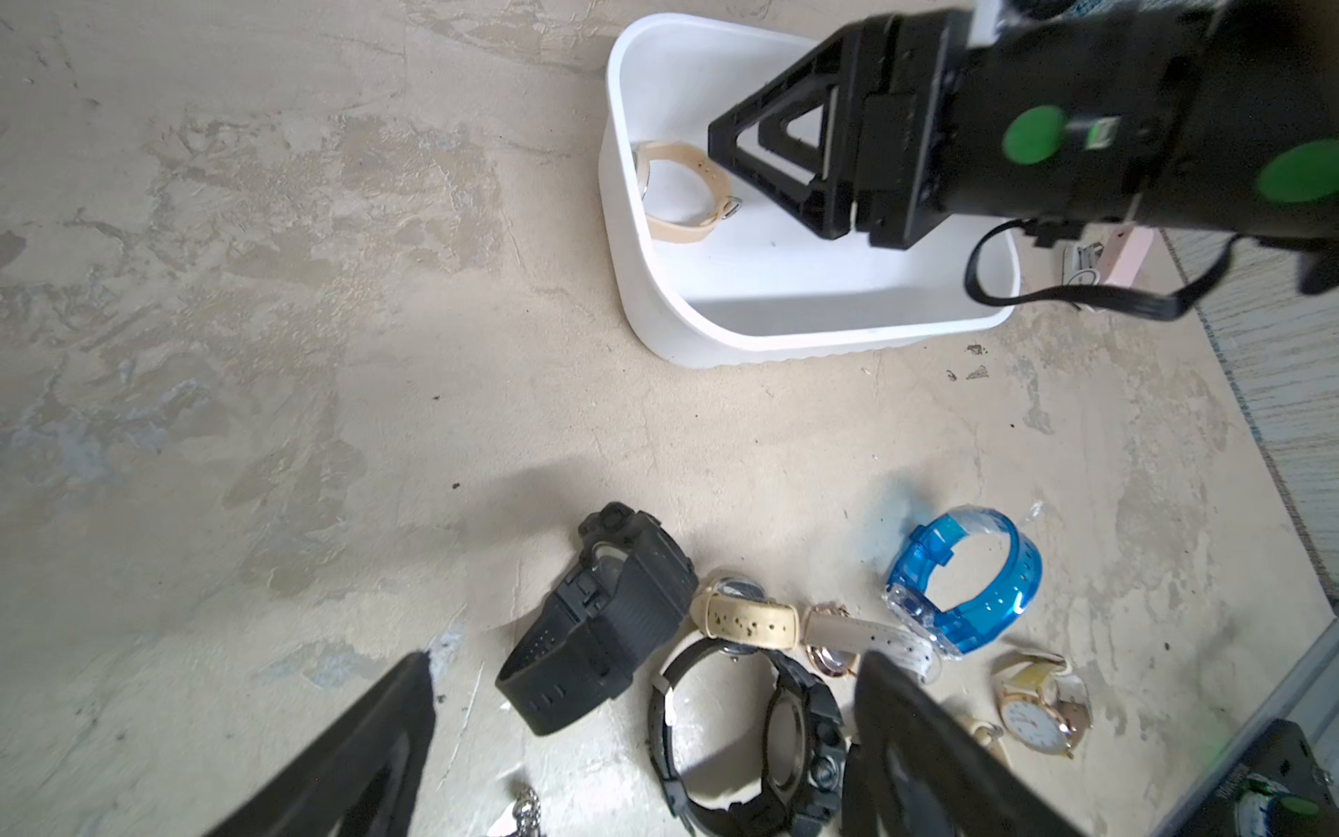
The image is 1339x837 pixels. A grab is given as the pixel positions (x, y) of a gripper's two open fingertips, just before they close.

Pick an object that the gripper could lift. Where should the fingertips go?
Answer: [[560, 571], [642, 674]]

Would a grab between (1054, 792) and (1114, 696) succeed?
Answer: No

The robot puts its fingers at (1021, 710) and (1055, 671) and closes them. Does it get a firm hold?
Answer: No

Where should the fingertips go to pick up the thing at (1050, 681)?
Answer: [[1002, 735], [1074, 655]]

